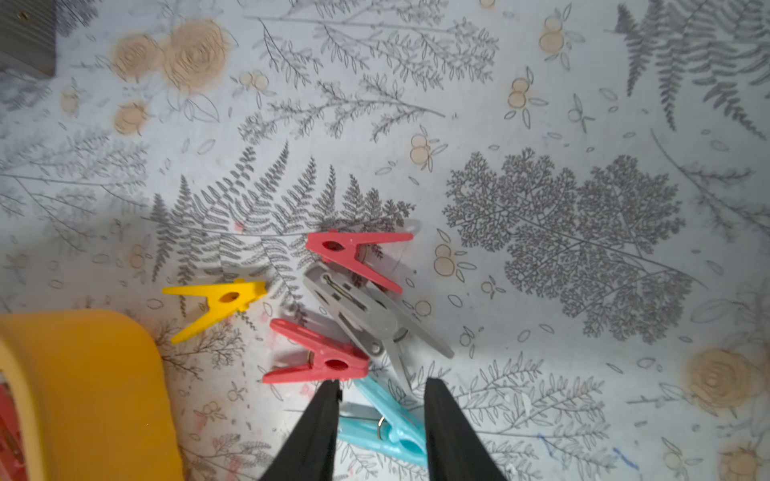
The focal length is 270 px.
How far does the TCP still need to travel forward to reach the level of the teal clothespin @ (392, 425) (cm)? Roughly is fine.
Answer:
2 centimeters from the fingertips.
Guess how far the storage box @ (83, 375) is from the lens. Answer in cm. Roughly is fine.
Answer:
Its depth is about 11 centimeters.
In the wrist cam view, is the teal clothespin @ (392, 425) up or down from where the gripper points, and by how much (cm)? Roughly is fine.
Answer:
About 5 centimeters down.
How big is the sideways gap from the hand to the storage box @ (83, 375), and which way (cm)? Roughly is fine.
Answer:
It comes to 12 centimeters to the left.
